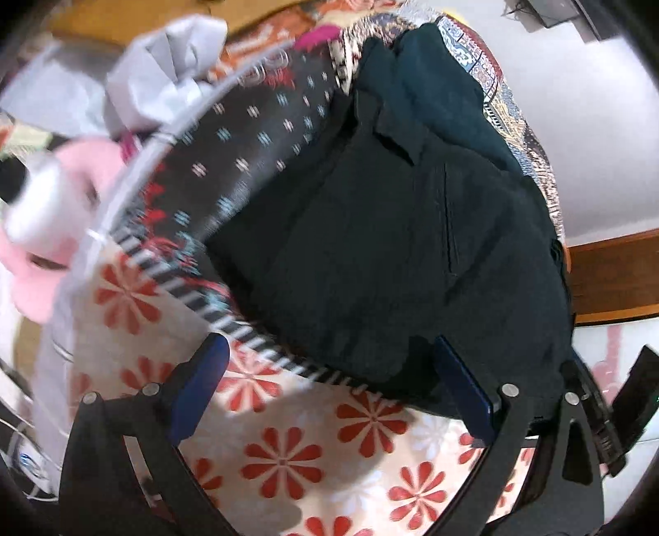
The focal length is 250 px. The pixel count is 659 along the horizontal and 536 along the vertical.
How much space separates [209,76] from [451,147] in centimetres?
26.1

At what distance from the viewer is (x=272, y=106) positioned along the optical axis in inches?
4.91

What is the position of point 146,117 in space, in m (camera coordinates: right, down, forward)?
(-0.152, -0.122, 0.140)

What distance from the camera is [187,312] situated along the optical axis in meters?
0.102

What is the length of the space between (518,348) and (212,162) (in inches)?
7.82

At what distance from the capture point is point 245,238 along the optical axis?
0.110 meters

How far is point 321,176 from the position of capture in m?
0.128

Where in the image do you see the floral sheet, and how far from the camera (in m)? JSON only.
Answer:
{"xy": [288, 454], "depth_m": 0.091}

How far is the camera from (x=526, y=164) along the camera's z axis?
0.310 m

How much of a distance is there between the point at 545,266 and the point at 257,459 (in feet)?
0.703

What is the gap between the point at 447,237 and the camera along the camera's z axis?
14.2 cm

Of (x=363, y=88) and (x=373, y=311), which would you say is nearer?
(x=373, y=311)

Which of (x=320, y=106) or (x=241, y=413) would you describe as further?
(x=320, y=106)

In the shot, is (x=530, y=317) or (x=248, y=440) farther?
(x=530, y=317)

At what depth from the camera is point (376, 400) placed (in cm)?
10.9

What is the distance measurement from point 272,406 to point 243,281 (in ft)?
0.208

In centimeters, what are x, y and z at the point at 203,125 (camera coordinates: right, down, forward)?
(-7.1, -7.8, 11.2)

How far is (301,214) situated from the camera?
0.384 ft
